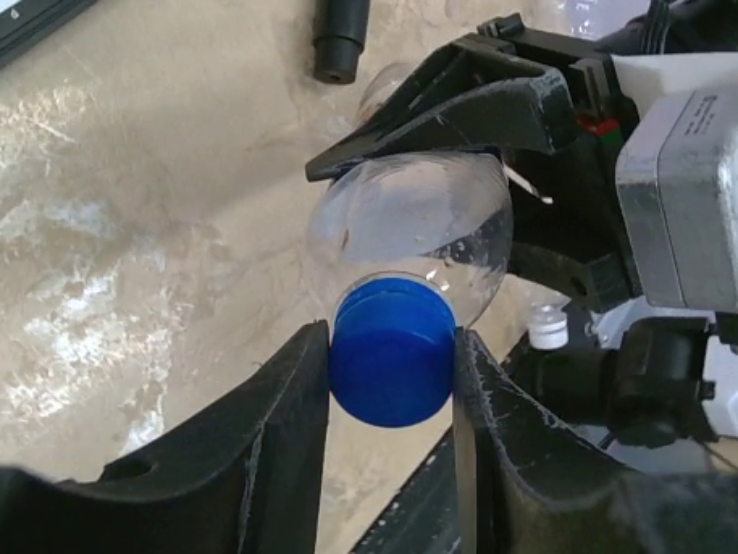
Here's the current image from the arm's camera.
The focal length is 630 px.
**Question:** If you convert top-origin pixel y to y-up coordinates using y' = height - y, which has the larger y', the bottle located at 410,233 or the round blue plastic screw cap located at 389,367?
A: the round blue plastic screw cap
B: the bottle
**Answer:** B

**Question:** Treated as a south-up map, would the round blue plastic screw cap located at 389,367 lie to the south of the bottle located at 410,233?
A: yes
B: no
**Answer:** B

